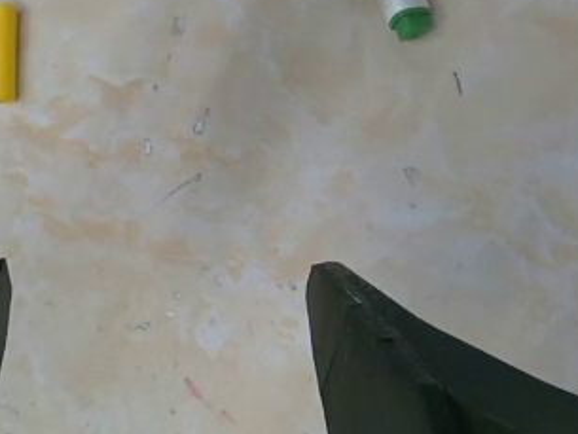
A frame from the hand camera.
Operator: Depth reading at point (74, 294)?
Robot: 0.297 m
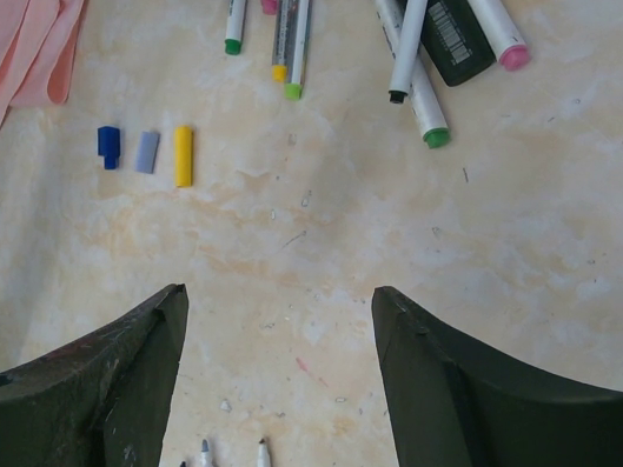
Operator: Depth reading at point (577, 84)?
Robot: 0.208 m
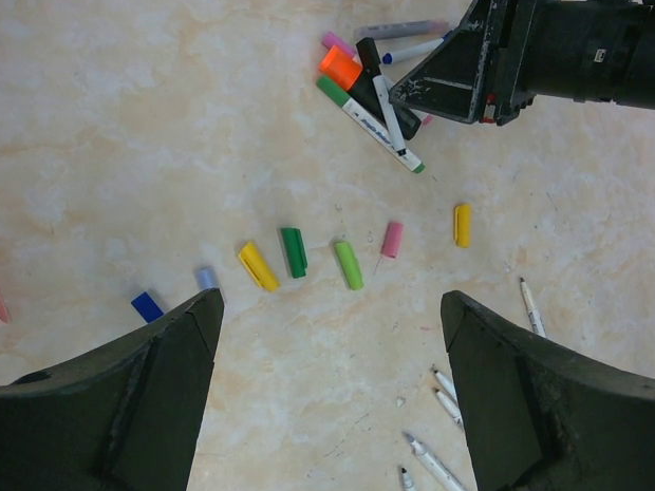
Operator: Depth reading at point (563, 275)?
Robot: 0.442 m
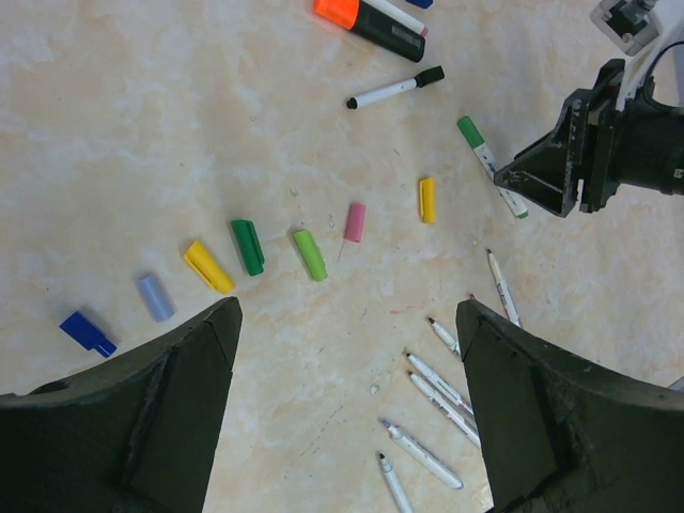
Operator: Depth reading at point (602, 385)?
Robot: 0.076 m
